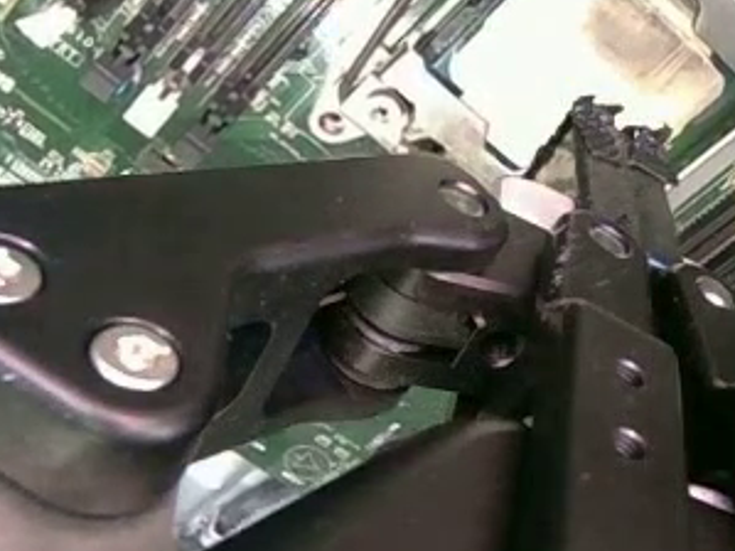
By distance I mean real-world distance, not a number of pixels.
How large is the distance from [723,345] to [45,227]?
0.073 metres

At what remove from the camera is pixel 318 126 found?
0.209 m

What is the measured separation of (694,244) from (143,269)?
6.08 inches

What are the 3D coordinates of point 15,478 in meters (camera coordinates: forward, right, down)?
(0.072, -0.024, 0.014)

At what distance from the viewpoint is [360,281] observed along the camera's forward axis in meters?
0.108

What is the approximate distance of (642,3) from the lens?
0.570 feet

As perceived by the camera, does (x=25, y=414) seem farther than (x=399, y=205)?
No

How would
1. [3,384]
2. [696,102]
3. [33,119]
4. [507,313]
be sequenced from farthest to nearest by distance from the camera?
[33,119] > [696,102] > [507,313] > [3,384]

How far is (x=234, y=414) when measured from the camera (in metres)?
0.097

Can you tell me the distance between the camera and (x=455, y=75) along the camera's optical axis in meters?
0.189

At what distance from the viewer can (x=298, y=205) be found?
0.322 ft

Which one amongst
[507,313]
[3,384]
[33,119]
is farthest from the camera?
[33,119]

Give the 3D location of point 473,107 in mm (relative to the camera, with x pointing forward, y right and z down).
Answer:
(193, 21, -34)

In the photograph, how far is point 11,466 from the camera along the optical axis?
72mm

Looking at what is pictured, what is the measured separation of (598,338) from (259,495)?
8.76 inches

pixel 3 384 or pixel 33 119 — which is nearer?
pixel 3 384

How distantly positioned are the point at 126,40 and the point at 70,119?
3.3cm

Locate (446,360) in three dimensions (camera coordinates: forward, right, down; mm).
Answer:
(113, 9, 10)

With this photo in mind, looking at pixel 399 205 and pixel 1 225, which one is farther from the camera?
pixel 399 205

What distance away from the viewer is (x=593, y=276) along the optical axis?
0.362 ft

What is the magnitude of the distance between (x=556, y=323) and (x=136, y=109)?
12.2 cm

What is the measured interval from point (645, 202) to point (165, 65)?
4.07 inches

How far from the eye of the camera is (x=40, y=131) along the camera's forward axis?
0.222m
